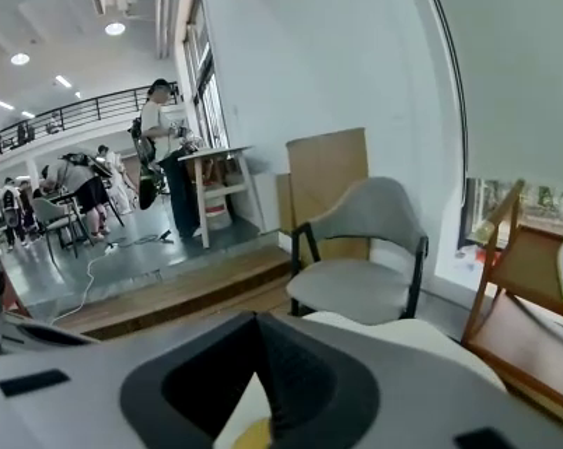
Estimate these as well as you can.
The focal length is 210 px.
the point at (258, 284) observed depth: 135.0 centimeters
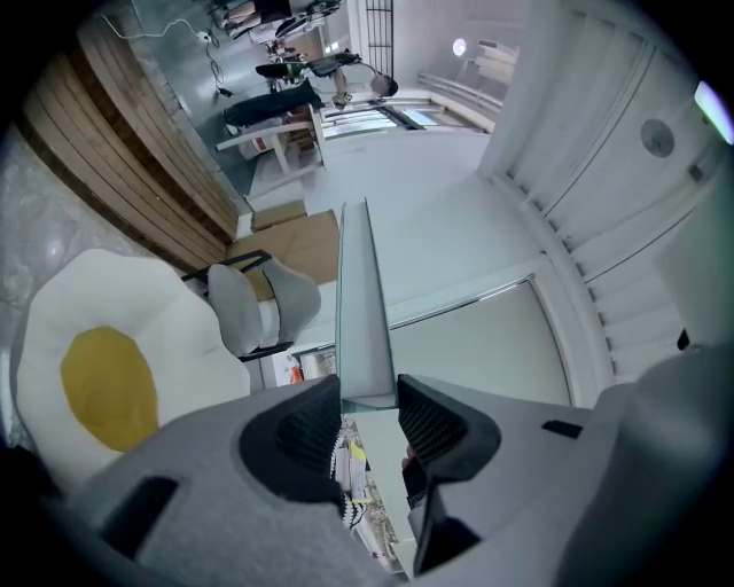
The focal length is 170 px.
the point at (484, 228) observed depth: 123.6 centimeters
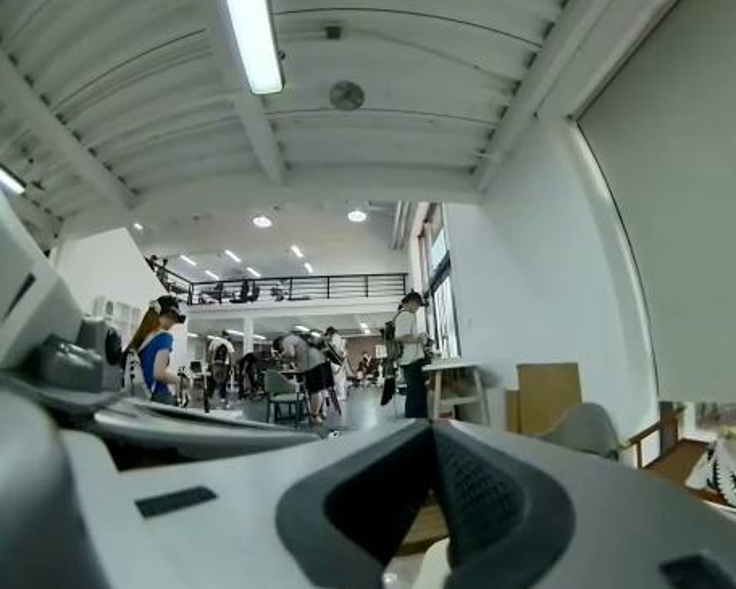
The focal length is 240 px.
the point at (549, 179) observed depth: 116.3 centimeters
